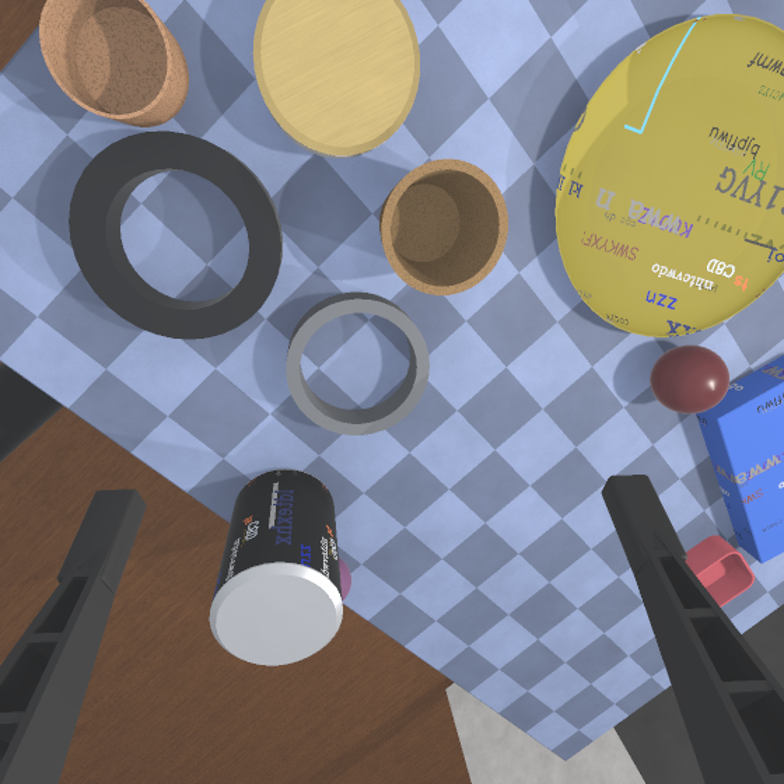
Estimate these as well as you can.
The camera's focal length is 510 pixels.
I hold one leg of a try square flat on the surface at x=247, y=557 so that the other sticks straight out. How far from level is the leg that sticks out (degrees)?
0
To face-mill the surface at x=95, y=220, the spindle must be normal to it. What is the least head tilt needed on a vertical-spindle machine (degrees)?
0
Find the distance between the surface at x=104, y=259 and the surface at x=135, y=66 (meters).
0.101
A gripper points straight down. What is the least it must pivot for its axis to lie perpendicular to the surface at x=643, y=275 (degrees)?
0
